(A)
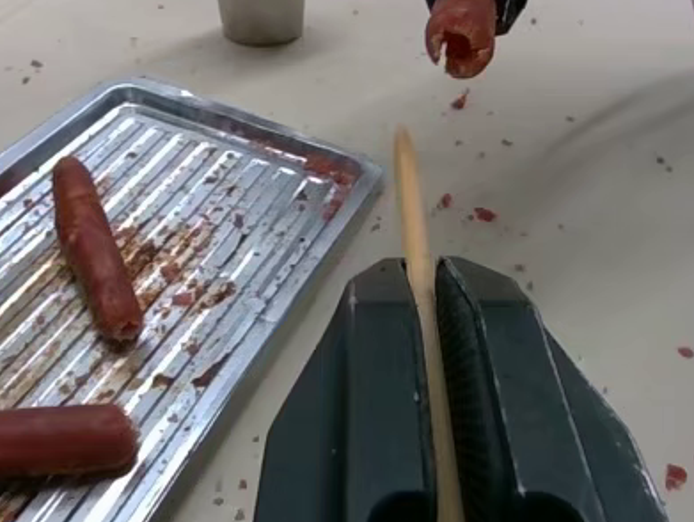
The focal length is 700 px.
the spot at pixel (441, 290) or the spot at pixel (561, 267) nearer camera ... The spot at pixel (441, 290)
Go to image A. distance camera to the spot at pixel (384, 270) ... 9 centimeters
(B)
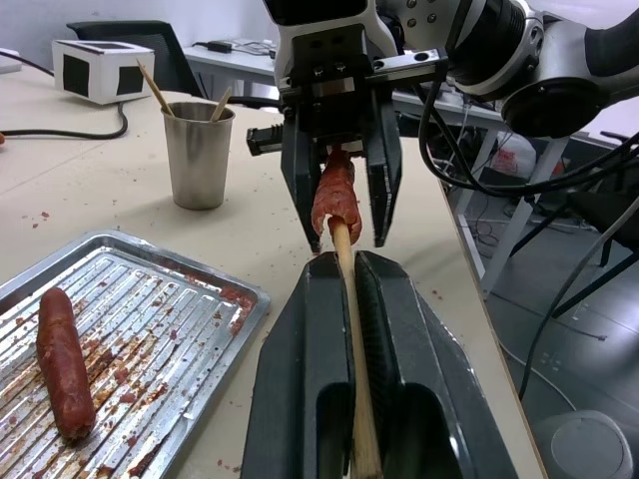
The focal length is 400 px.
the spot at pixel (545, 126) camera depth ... 29 centimeters
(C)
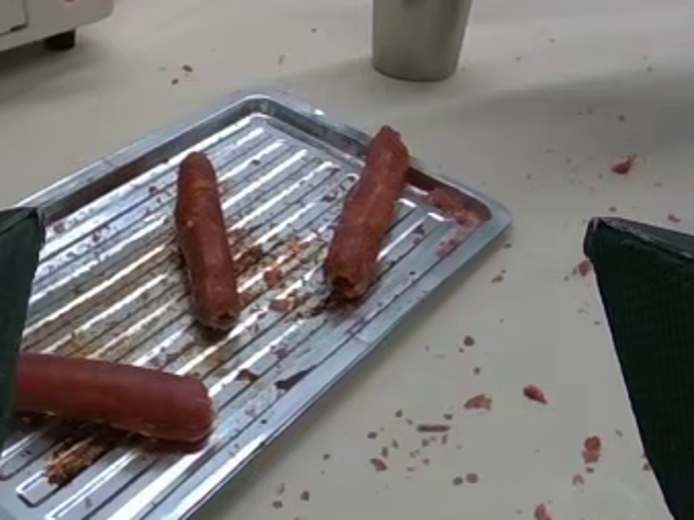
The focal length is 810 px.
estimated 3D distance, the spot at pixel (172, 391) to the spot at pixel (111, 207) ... 12 centimeters
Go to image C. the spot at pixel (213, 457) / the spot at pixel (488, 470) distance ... 8 centimeters
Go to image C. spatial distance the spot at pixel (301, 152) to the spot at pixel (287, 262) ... 8 centimeters
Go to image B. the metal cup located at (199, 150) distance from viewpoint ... 35 centimeters
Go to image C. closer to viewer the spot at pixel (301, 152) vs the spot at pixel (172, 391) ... The spot at pixel (172, 391)
